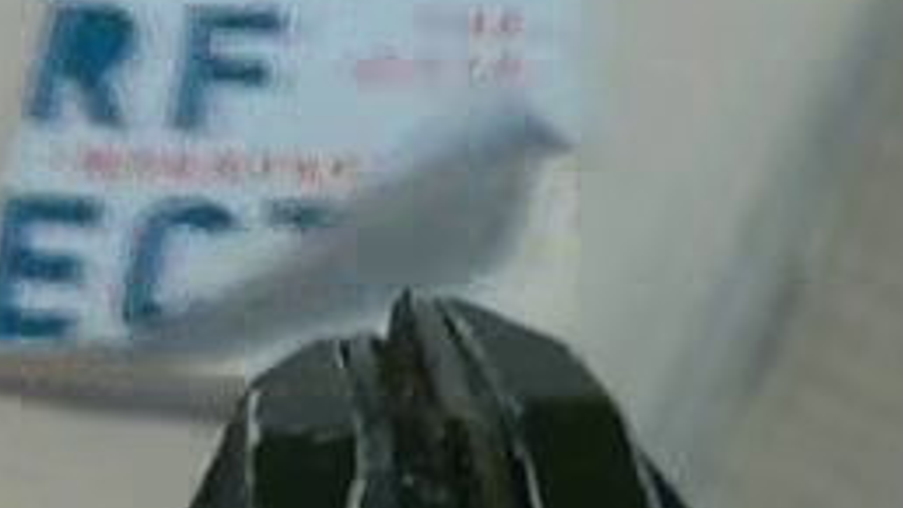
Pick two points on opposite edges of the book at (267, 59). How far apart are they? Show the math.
True size ≈ 13.4 cm
Edges: (35, 52), (577, 69)
Size in the image = √((577 − 35)² + (69 − 52)²) = 542 px
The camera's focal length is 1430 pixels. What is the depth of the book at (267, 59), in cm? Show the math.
Depth = focal length × true size / size in the image = 1430 × 13.4 / 542 = 35.4 cm
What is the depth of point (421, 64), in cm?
34.6
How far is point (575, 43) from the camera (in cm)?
34.5
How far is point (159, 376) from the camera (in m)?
0.315
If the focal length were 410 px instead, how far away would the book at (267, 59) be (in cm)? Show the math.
Depth = focal length × true size / size in the image = 410 × 13.4 / 542 = 10.1 cm
